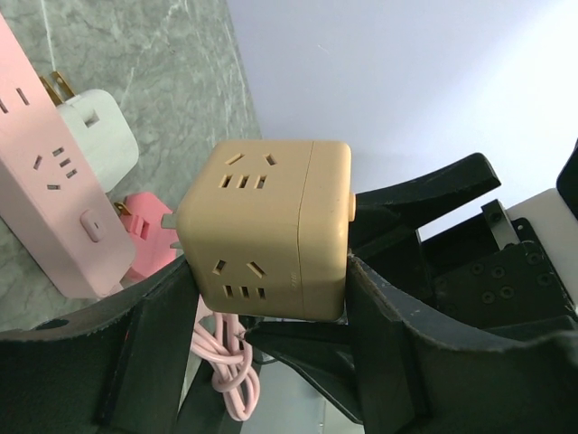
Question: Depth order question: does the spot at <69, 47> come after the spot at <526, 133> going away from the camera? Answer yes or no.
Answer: no

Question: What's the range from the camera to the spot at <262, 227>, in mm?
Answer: 108 mm.

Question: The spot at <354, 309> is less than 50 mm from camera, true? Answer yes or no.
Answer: no

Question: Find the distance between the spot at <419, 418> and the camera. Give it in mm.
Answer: Around 69 mm.

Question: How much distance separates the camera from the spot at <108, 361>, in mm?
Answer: It's about 72 mm away.

